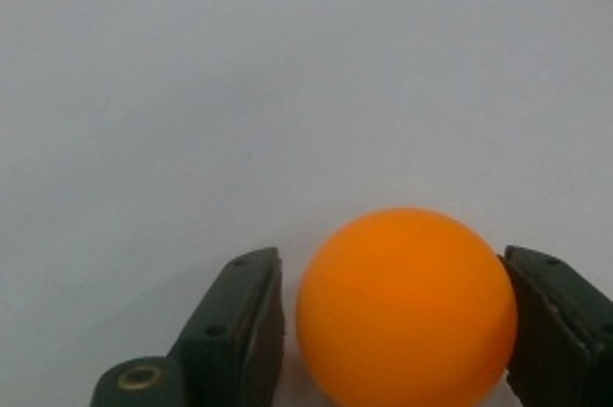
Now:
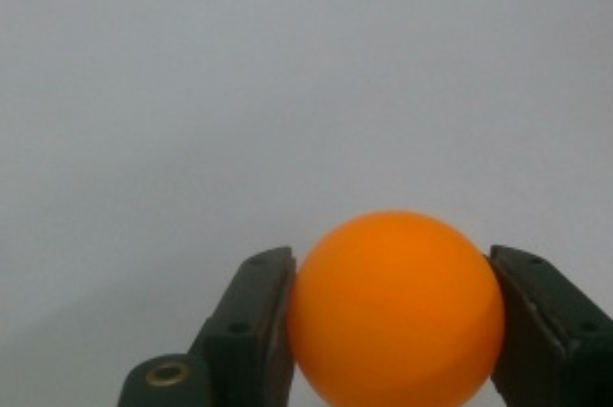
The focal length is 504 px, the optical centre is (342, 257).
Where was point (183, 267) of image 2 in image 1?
out of view
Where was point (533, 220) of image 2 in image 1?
[536, 124]
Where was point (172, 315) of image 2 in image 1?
out of view
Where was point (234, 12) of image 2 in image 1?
out of view
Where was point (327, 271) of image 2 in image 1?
moved
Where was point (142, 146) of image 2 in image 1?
out of view
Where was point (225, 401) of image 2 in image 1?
on the gripper
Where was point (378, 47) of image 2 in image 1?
out of view
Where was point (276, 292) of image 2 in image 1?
on the gripper
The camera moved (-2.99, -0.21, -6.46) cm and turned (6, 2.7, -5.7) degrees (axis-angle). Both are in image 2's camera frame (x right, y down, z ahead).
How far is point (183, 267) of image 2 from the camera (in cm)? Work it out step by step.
In image 1: out of view, so can't triangulate
Depth by eye ≈ 17.4 cm
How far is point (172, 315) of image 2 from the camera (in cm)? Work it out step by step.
In image 1: out of view, so can't triangulate
Depth by eye ≈ 16.4 cm
